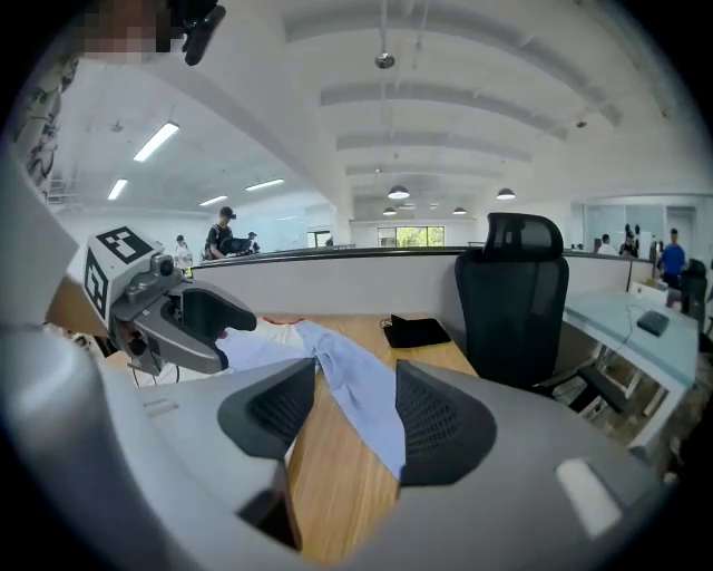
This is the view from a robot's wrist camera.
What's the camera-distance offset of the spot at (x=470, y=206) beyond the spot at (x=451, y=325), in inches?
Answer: 186.8 inches
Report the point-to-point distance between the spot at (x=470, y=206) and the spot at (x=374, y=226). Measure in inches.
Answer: 150.0 inches
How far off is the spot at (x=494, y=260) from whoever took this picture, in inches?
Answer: 19.7 inches
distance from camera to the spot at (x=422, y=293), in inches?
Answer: 25.6 inches
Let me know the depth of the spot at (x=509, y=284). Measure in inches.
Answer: 18.8 inches
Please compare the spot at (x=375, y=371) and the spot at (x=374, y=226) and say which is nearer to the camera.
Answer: The spot at (x=375, y=371)
